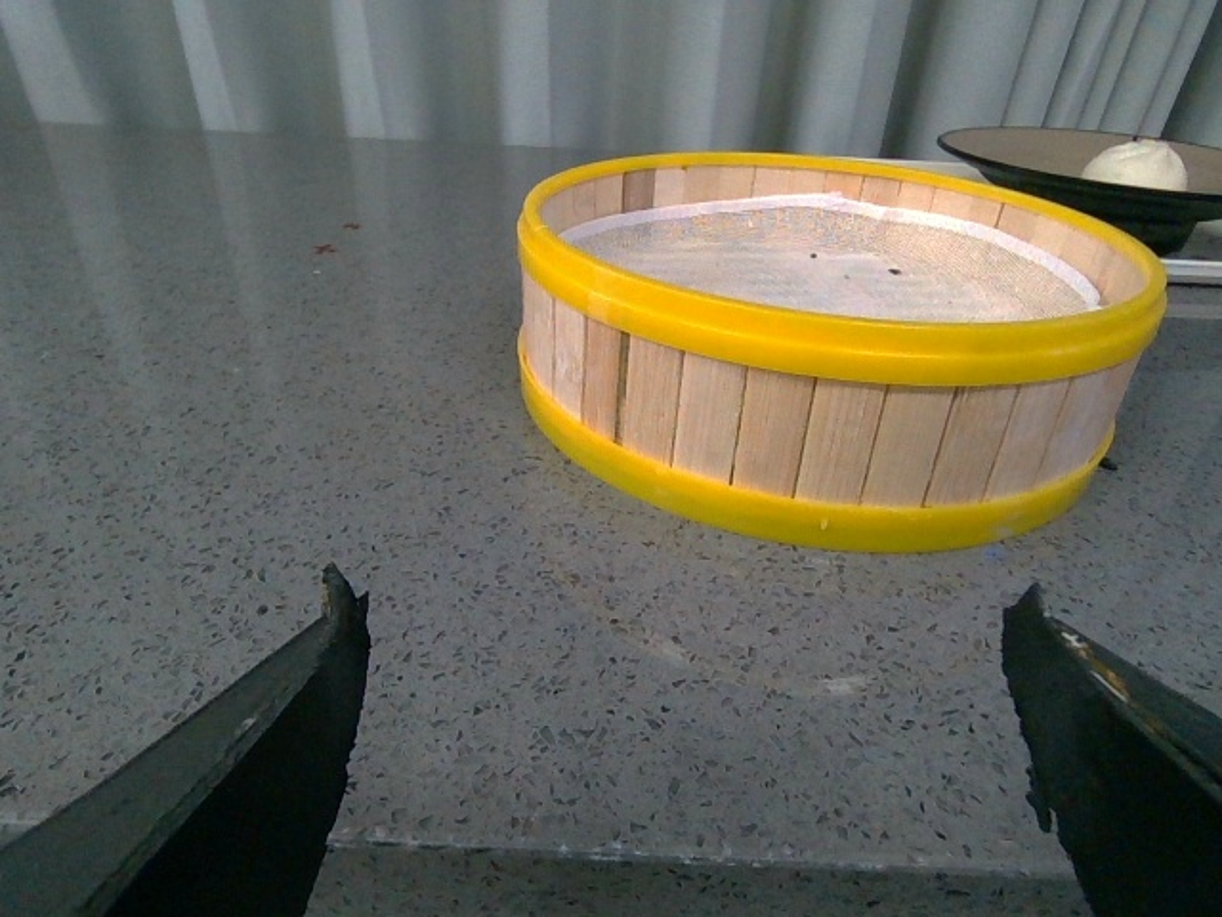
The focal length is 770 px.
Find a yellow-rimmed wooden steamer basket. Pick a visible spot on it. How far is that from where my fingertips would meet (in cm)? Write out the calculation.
Where the fingertips would meet: pixel (677, 630), depth ~ 10.2 cm
Yellow-rimmed wooden steamer basket: pixel (766, 421), depth ~ 19.9 cm
Ahead = object depth - fingertip depth = 19.9 - 10.2 = 9.7 cm
Right of the fingertips ~ 3.2 cm
Down from the fingertips ~ -3.4 cm
Straight-line distance = sqrt(ahead**2 + right**2 + down**2) = sqrt(9.7**2 + 3.2**2 + (-3.4)**2) = 10.8 cm
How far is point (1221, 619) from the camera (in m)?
0.200
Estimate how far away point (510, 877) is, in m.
0.137
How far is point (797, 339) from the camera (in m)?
0.185
